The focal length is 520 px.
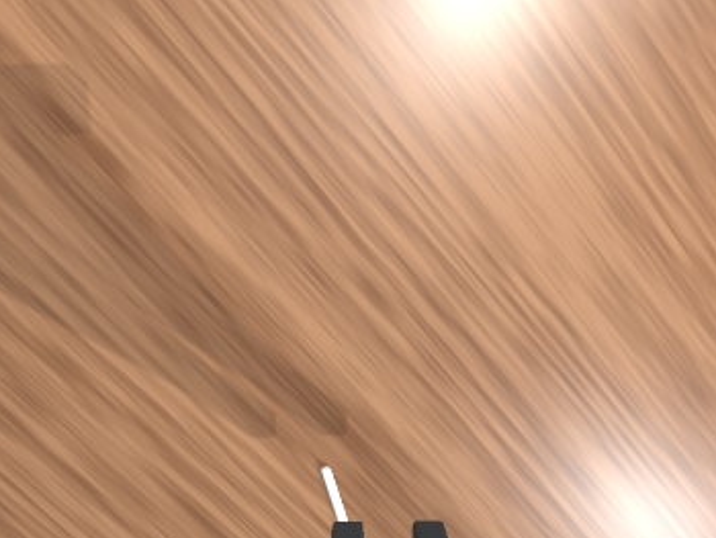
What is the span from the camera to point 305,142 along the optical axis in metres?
0.192

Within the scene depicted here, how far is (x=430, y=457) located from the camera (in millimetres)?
200

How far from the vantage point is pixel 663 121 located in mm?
195

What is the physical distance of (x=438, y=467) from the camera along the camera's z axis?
0.201m

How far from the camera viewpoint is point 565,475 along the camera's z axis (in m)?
0.202

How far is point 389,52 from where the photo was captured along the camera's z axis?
7.53 inches

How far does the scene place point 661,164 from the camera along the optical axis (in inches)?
7.71

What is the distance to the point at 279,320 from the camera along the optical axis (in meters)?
0.195
